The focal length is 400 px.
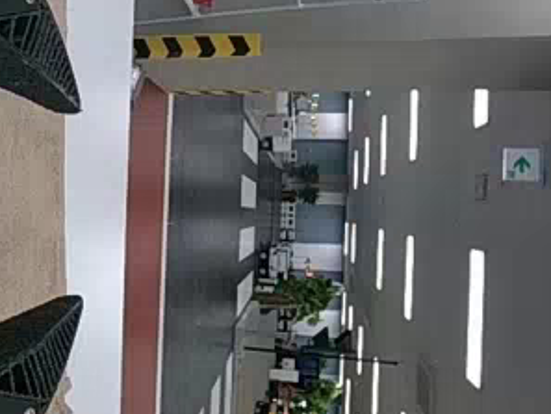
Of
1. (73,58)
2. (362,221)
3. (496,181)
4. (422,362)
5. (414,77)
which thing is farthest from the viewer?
(362,221)

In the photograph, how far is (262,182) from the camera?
32.296ft

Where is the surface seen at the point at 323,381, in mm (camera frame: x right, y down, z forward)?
(1331, 4969, 11680)

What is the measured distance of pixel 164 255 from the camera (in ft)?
10.22

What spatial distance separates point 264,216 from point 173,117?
695.7 centimetres

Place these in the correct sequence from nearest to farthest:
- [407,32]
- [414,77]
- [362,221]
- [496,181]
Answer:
[407,32] < [414,77] < [496,181] < [362,221]

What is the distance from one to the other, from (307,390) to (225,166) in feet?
28.33

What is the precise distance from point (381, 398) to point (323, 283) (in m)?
2.83

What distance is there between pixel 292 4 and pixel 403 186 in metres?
5.33

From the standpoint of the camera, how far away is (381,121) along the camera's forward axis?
29.895ft

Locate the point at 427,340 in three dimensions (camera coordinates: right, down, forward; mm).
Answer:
(1932, 1718, 5391)

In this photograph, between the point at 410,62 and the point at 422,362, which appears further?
the point at 422,362

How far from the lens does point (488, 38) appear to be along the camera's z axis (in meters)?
2.04

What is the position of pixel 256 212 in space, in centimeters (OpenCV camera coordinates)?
(-43.2, 11.9, 876.4)

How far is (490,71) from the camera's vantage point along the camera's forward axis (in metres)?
2.44

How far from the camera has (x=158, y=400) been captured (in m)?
3.08

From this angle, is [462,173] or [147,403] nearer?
[147,403]

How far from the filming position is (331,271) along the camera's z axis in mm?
11365

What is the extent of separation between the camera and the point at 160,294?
121.71 inches

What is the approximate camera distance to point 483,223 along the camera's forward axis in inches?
153.63

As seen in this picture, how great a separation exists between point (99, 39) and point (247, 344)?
23.428 feet

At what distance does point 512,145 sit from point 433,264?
2269mm

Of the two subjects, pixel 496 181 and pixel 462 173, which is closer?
pixel 496 181
